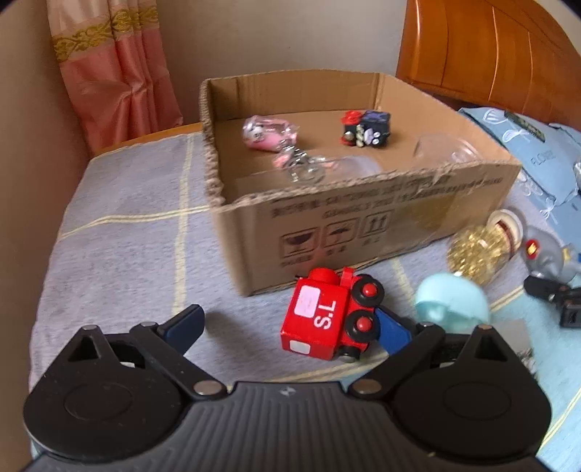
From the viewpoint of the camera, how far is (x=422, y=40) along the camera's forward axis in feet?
1.70

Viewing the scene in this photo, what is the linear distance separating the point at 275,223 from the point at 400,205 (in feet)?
0.24

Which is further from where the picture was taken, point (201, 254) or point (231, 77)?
point (231, 77)

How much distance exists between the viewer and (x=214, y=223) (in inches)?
4.60

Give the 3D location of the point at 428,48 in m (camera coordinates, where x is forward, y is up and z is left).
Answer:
(0.537, 0.549, -0.396)

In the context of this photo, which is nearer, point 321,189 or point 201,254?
point 321,189

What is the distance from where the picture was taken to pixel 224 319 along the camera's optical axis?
0.16m

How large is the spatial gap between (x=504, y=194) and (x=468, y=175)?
8.5 centimetres

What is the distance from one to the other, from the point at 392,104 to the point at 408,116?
0.04 m

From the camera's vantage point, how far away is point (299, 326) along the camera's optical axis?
0.13m

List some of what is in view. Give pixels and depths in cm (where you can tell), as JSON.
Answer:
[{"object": "key ring", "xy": [271, 134]}, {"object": "pale green egg-shaped case", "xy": [452, 300], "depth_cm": 14.3}, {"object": "cardboard box", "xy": [363, 225], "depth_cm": 14.7}, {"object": "red toy train", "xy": [329, 316], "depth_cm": 12.8}]

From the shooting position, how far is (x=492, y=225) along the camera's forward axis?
0.528 ft

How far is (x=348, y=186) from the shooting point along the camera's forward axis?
121 mm

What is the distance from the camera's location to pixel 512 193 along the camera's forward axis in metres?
0.26

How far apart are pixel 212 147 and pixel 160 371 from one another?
0.386ft

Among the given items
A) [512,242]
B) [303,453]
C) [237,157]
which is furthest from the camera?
[237,157]

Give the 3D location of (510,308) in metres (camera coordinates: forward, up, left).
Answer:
(0.158, -0.053, -0.180)

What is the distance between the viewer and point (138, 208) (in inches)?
8.46
